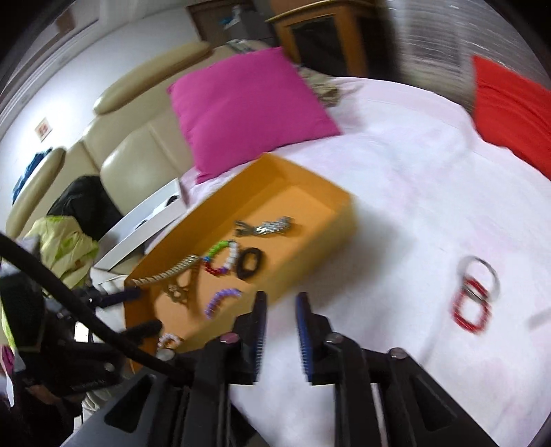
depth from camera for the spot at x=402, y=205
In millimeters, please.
271 mm
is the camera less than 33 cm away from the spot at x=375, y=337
yep
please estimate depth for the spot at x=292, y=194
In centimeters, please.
34.4 cm
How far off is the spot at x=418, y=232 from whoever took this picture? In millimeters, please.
240 mm
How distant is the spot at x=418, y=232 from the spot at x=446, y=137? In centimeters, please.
31.3 cm
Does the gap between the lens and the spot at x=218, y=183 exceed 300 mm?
yep
